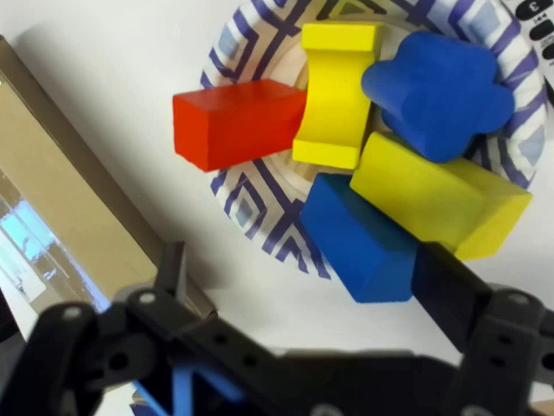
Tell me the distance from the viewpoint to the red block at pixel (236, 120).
approximately 18.1 centimetres

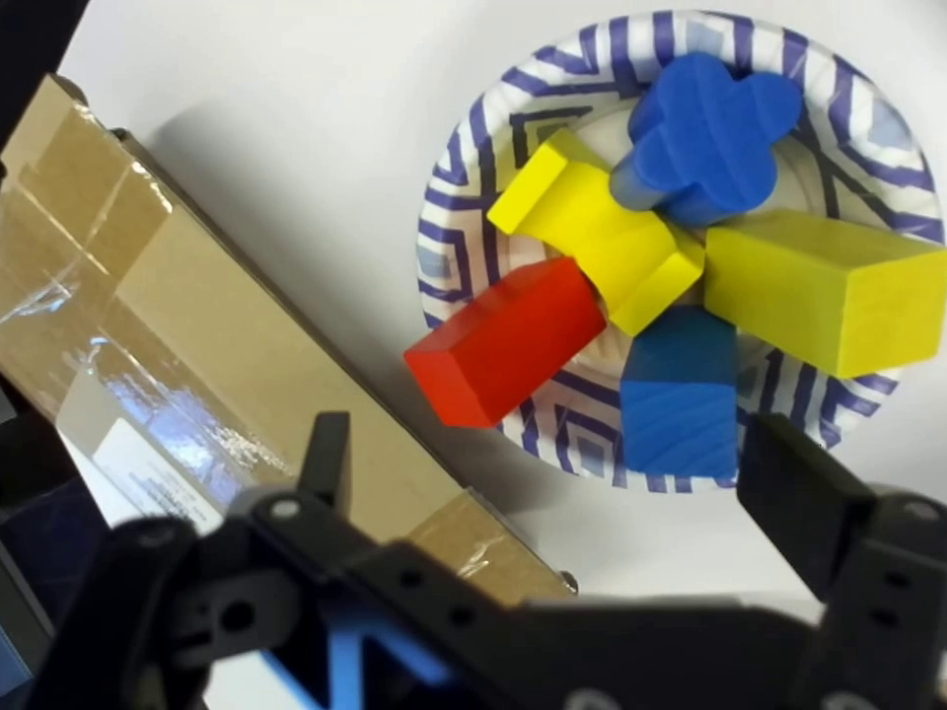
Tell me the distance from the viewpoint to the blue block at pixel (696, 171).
approximately 18.2 centimetres

